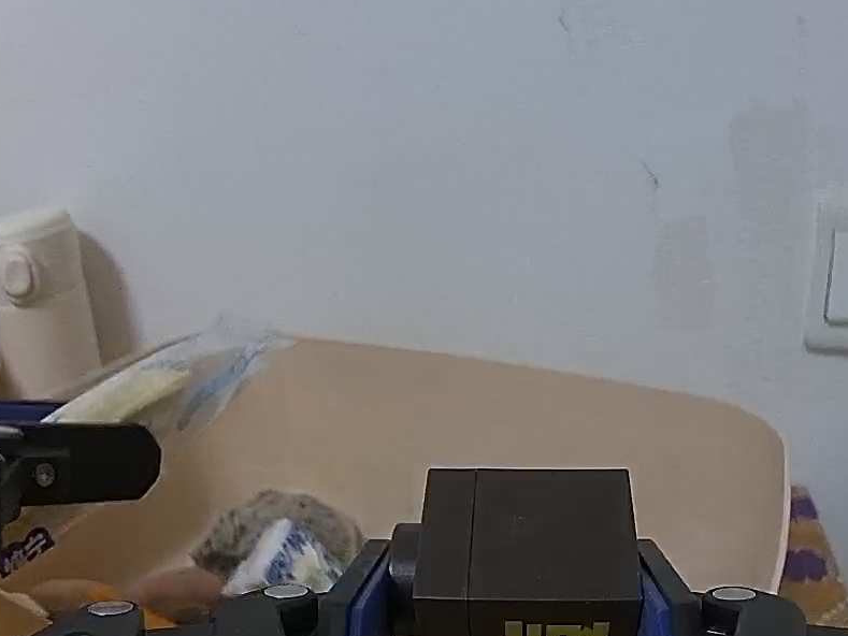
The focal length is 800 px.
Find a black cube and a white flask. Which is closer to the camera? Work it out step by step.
Black cube: at (526, 573), depth ≈ 11.2 cm
White flask: at (34, 304), depth ≈ 40.8 cm
Comparison: 11.2 < 40.8
Answer: black cube
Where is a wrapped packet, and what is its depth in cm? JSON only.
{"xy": [292, 551], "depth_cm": 33.7}
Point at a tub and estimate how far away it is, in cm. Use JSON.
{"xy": [626, 417], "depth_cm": 33.0}
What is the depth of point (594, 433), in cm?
33.8
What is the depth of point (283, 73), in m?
0.415
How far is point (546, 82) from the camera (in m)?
0.408
